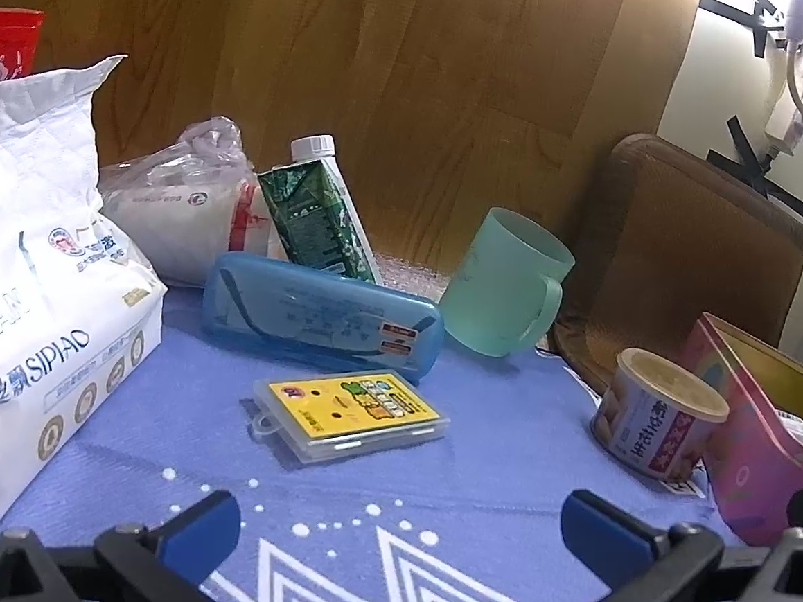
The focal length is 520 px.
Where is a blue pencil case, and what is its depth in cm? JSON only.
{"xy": [318, 314], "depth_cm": 29.4}
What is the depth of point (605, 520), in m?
0.111
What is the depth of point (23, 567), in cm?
7.2
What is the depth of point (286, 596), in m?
0.157
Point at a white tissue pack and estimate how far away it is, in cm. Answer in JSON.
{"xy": [1, 322], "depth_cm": 13.5}
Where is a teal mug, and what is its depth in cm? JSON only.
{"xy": [503, 285], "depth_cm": 37.6}
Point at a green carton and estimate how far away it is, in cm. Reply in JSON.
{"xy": [318, 219], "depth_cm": 30.9}
